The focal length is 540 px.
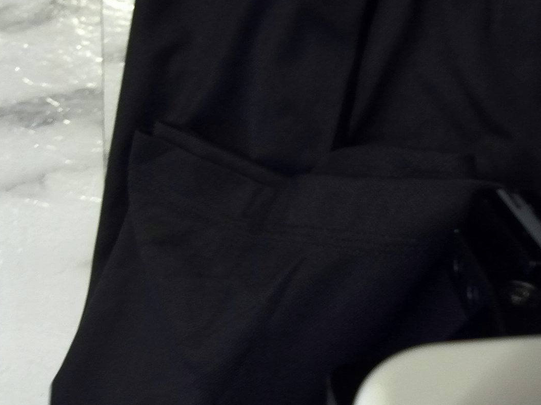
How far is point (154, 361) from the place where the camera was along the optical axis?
0.250 m

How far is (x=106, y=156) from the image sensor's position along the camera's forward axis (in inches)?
10.69

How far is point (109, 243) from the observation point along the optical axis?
272mm

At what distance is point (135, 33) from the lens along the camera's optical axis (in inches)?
9.63

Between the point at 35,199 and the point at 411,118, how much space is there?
0.195 meters

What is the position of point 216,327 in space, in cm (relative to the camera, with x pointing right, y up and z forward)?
(-2.3, -5.3, 22.8)

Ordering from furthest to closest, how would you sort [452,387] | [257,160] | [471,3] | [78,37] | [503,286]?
[78,37], [257,160], [471,3], [503,286], [452,387]

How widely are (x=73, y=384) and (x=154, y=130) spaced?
0.131 m

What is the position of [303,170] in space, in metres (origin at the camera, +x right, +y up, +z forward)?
(0.014, 0.014, 0.232)

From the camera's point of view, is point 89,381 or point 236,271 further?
point 89,381

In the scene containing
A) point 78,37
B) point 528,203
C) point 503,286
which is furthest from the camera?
point 78,37

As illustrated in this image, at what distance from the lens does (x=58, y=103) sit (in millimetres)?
271

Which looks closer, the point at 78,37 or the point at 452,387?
the point at 452,387

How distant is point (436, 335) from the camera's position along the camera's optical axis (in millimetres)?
209

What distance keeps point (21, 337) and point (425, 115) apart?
0.252m

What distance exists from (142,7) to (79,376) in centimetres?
17.7

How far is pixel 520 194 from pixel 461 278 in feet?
0.094

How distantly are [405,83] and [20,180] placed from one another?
0.201 m

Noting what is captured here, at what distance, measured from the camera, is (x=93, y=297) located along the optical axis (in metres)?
0.266

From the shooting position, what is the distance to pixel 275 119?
231 millimetres

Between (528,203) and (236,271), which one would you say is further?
(236,271)

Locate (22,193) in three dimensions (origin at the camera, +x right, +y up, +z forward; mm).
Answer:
(-131, 4, 288)

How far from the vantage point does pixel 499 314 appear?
4.14 inches
